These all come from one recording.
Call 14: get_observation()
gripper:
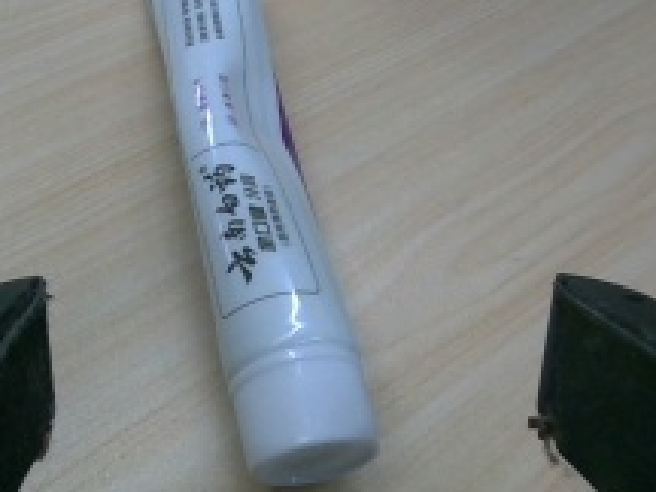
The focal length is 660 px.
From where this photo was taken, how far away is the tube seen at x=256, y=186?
about 15.4cm
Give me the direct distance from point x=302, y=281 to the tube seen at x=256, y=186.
about 2.8cm
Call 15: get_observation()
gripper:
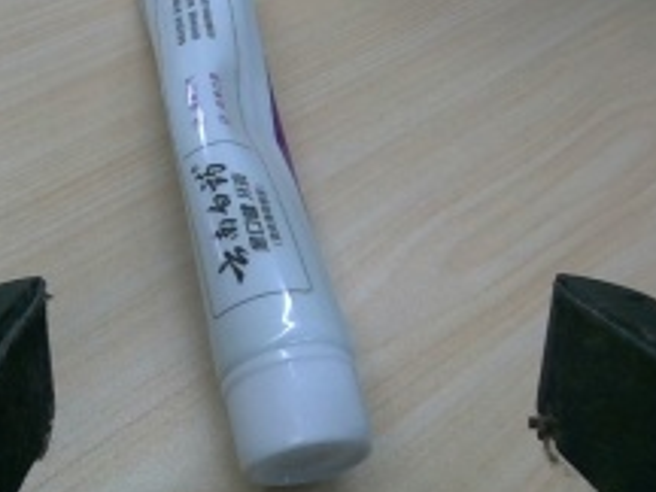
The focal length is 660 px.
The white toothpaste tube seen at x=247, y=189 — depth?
about 15.2cm
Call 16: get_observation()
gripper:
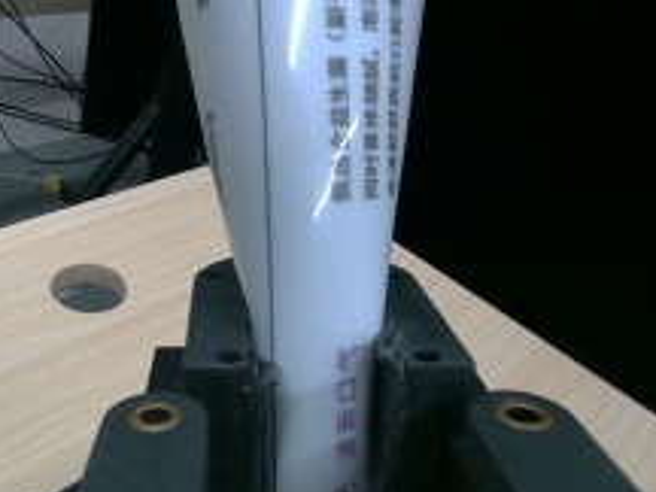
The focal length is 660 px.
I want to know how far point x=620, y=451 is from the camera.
about 43.9cm
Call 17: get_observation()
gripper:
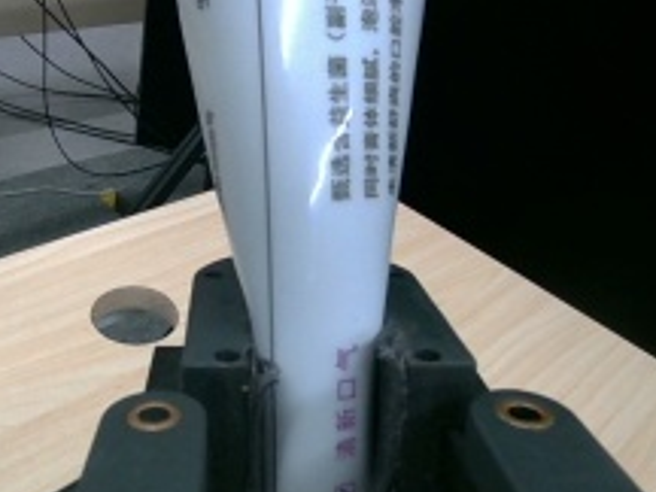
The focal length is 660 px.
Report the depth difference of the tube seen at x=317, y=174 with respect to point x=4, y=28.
about -135.1cm
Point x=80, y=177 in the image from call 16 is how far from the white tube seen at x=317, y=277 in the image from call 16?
about 166.5cm
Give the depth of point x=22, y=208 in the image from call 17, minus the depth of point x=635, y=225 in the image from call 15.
125.5cm
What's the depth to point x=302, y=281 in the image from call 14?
about 14.0cm
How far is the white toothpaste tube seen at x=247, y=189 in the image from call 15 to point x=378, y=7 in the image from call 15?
about 13.7cm
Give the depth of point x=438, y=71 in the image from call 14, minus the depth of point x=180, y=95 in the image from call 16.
-114.2cm
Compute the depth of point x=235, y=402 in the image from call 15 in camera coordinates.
about 13.0cm
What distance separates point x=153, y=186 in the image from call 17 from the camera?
about 142.8cm
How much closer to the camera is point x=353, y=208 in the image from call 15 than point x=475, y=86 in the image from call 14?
4.6cm
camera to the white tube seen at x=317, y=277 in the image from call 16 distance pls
about 7.7cm
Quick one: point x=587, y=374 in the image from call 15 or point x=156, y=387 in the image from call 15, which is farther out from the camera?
point x=156, y=387 in the image from call 15
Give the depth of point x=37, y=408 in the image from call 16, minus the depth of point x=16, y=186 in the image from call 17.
-118.5cm
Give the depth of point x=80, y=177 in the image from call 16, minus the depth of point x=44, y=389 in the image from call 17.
130.1cm
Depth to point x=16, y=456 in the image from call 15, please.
about 7.9cm
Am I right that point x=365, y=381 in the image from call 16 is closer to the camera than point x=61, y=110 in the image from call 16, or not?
yes
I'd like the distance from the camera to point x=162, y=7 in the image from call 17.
about 148.5cm
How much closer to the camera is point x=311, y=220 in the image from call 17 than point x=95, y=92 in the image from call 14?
12.5cm
